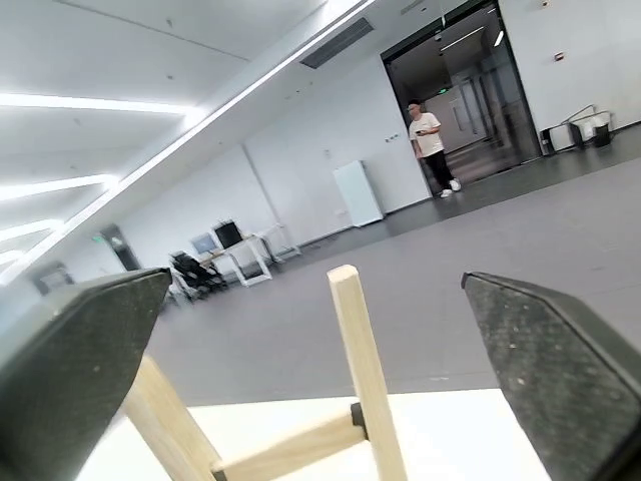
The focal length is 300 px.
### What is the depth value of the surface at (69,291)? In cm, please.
6.2 cm.

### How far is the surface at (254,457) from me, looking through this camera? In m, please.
0.182 m.

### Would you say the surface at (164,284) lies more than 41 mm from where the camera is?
Yes.

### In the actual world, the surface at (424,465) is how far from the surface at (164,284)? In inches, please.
12.4 in.

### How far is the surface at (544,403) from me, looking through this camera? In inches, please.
2.5 in.

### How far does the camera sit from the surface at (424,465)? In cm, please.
29.3 cm.

